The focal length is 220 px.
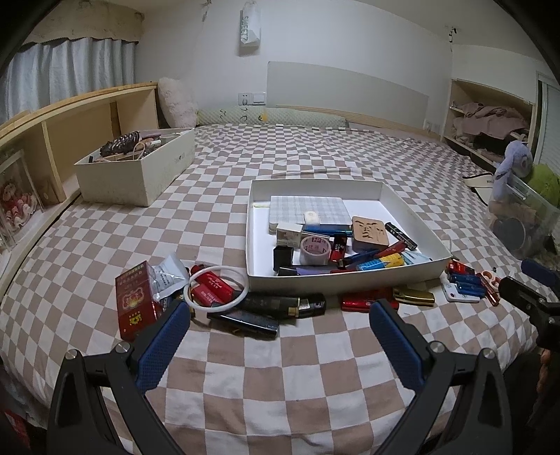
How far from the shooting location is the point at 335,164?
644 millimetres

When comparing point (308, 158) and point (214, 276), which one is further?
point (308, 158)

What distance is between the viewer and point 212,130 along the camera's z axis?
0.966 metres

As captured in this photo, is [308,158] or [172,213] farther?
[308,158]

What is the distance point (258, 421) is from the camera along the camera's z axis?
0.463 feet

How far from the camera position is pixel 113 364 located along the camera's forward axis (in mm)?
50

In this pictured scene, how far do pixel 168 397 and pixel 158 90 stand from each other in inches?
46.83

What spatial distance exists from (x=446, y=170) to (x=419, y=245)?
756 millimetres

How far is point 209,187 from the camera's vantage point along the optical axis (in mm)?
509

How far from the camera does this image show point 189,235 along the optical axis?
1.163 feet

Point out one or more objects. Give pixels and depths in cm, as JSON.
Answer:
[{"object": "black tube", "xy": [280, 303], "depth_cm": 23.6}]

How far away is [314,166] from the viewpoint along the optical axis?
0.623m

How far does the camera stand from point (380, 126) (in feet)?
4.032

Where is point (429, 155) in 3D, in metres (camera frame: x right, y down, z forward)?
(0.834, -0.460, 0.895)

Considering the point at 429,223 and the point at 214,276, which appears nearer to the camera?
the point at 214,276

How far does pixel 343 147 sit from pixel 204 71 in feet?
3.211

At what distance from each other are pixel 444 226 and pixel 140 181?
0.711 m

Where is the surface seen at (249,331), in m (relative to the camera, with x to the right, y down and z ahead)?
(-0.032, 0.104, 0.227)
